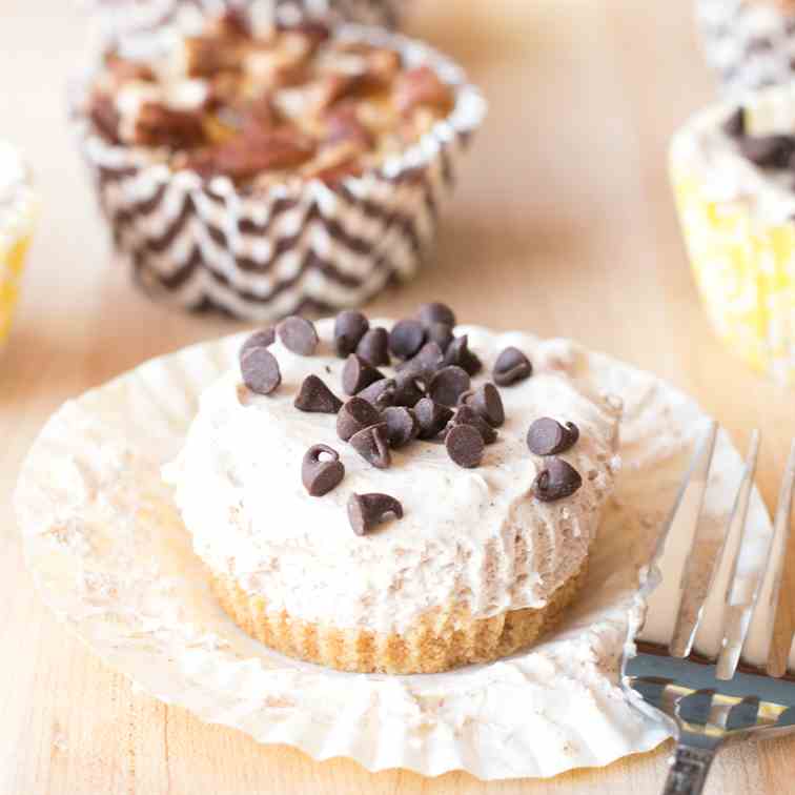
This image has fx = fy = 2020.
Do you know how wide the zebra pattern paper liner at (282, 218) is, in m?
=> ~0.067 meters.
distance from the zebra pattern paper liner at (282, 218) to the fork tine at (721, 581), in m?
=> ~0.124 meters.
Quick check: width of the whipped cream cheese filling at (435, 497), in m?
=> ~0.063 meters.
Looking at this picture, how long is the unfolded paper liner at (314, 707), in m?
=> ~0.111 meters.
